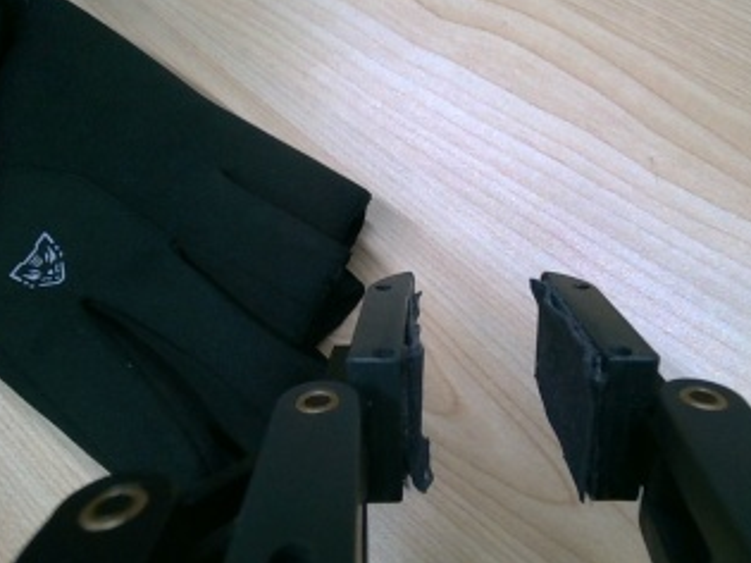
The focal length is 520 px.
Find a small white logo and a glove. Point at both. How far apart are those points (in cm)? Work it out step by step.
Small white logo: pixel (46, 277), depth ~ 15.0 cm
Glove: pixel (144, 234), depth ~ 15.5 cm
Difference across the image ~ 2.9 cm
Depth difference = 15.5 - 15.0 = 0.5 cm
Distance = sqrt(difference across the image**2 + depth difference**2) = sqrt(2.9**2 + 0.5**2) = 2.9 cm
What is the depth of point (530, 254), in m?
0.163
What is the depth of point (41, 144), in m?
0.169
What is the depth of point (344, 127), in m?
0.182
